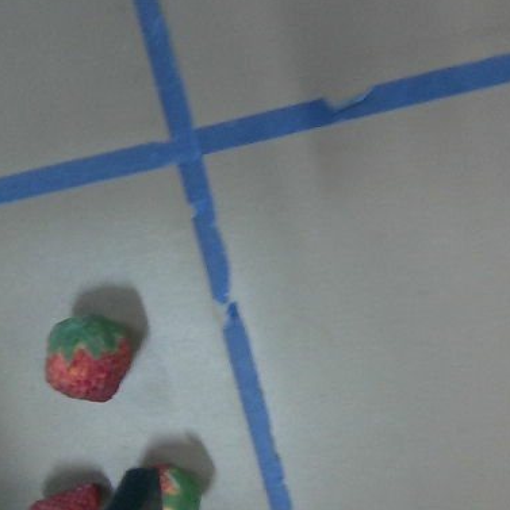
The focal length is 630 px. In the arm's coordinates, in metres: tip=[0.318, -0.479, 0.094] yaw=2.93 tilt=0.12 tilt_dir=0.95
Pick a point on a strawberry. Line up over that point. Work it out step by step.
Strawberry: at (89, 346)
Going straight down, the gripper lands at: (344, 348)
Error right in the image ~ -0.093 m
Error up in the image ~ 0.011 m
Image right, in the arm's axes = (cos(yaw), sin(yaw)) = (cos(2.93), sin(2.93)) = (-0.978, 0.210)
Image up, in the arm's axes = (-sin(yaw), cos(yaw)) = (-0.210, -0.978)
Move = error right * image right + error up * image up = -0.093 * (-0.978, 0.210) + 0.011 * (-0.210, -0.978) = (0.089, -0.030) m
Goal = tip + move = (0.318, -0.479) + (0.089, -0.030) = (0.407, -0.509) m
Length of the move = sqrt(0.089**2 + (-0.030)**2) = 0.094 m
Already lined up (within 0.02 m)? 0.094 >= 0.02, so no
